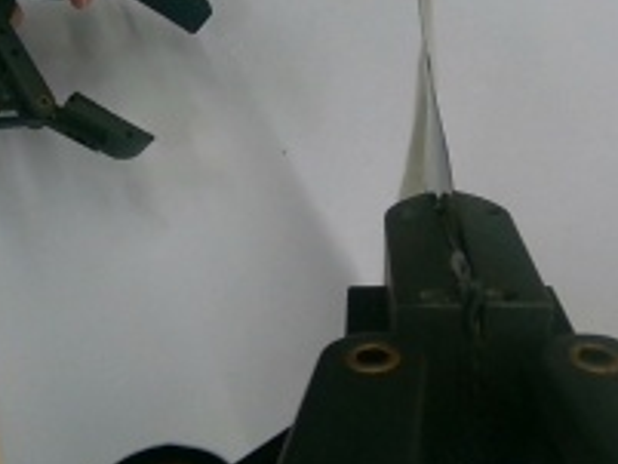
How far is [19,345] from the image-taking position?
324mm

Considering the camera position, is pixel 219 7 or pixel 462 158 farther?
pixel 219 7

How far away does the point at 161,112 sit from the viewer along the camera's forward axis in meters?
0.367

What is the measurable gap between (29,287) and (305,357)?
0.451 feet

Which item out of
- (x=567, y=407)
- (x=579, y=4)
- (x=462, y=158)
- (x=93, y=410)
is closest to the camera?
(x=567, y=407)

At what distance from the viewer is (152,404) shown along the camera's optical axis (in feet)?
1.003

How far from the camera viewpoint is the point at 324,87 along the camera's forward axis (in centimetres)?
36.2

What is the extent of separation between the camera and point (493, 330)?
7.9 centimetres

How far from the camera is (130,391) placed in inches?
12.16

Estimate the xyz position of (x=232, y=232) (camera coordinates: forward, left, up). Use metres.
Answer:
(0.334, 0.036, 0.000)

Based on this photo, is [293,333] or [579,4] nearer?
[293,333]

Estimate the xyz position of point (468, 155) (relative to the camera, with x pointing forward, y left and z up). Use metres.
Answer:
(0.336, -0.082, 0.040)

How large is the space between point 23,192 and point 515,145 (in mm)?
252

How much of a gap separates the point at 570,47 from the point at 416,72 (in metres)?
0.088

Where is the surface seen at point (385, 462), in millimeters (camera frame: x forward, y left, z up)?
(57, -7, -20)

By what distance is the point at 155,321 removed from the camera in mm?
320

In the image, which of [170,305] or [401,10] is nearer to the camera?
[170,305]

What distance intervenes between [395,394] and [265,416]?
24.1cm

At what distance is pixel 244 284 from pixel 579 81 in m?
0.207

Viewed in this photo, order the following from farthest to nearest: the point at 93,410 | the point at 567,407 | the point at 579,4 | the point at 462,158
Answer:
the point at 579,4, the point at 462,158, the point at 93,410, the point at 567,407

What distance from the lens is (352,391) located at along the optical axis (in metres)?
0.067

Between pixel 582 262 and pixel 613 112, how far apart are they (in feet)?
0.294

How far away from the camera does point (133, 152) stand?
31.8 centimetres
